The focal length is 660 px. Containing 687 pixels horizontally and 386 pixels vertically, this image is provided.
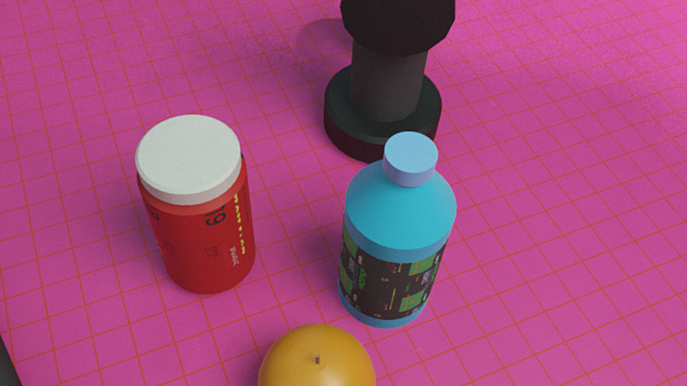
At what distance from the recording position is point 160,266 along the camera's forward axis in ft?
1.641

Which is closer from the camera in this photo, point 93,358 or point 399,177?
point 399,177

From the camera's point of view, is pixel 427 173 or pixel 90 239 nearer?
pixel 427 173

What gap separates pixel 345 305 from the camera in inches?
19.02

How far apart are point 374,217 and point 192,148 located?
0.391 feet

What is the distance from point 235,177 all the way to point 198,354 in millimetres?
139

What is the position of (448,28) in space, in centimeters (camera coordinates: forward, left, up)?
(45.1, -7.2, 11.2)

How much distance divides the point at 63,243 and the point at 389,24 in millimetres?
296

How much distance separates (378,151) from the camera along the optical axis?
548mm

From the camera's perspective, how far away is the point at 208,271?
455 millimetres

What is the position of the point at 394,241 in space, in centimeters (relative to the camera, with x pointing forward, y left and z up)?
(38.8, -3.0, -2.9)

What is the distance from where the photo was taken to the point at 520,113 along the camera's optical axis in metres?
0.613

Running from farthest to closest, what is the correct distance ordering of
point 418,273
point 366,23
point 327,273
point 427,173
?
1. point 327,273
2. point 366,23
3. point 418,273
4. point 427,173

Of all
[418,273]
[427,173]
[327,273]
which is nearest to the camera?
[427,173]

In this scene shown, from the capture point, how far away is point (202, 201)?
395mm

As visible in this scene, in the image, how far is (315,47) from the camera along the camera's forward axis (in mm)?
652

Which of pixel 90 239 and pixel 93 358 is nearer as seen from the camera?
pixel 93 358

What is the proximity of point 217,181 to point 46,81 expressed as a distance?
1.014 feet

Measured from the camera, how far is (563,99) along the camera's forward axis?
62.7 cm

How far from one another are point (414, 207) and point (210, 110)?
0.281 meters

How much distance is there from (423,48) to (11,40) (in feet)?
1.365

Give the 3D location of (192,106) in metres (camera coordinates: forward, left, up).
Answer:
(0.598, 0.137, 0.079)

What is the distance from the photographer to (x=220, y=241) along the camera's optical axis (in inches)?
16.98
